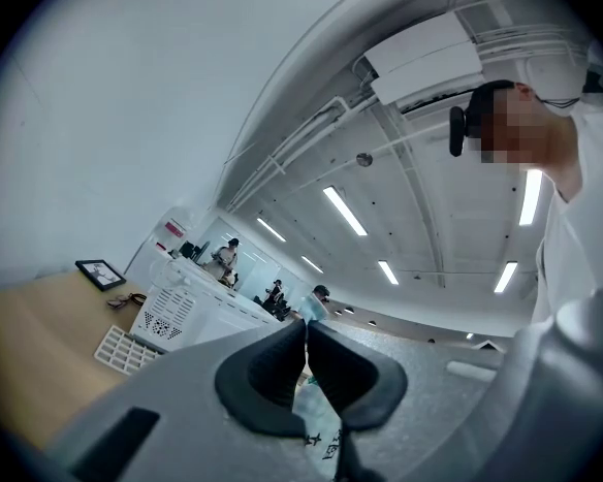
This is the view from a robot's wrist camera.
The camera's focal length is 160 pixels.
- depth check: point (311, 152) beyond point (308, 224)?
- no
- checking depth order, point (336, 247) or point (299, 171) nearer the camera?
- point (299, 171)
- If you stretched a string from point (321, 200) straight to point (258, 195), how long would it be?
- 2.5 metres
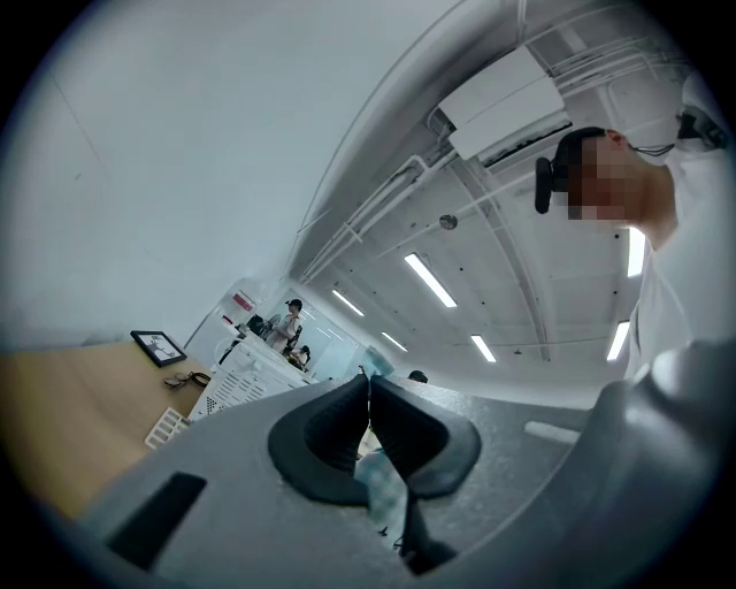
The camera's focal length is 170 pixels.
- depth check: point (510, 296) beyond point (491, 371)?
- no
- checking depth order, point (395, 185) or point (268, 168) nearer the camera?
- point (268, 168)
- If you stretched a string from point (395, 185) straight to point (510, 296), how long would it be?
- 3.0 metres
